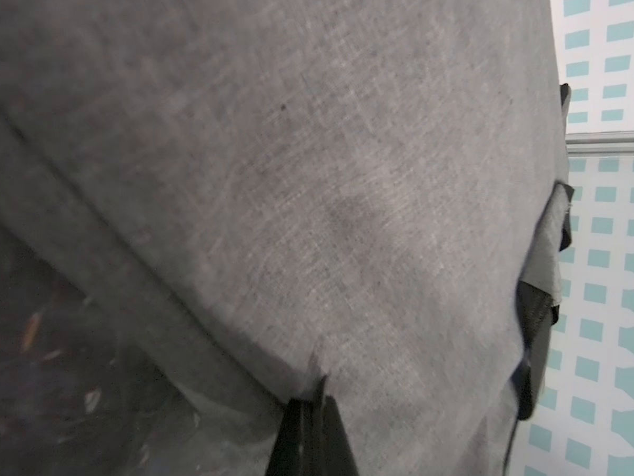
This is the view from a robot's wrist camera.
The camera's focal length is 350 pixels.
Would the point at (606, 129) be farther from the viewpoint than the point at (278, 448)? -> yes
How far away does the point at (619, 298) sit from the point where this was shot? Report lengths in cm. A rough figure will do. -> 61 cm.
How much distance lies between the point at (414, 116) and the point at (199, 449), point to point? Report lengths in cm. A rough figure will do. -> Straight line: 11 cm.
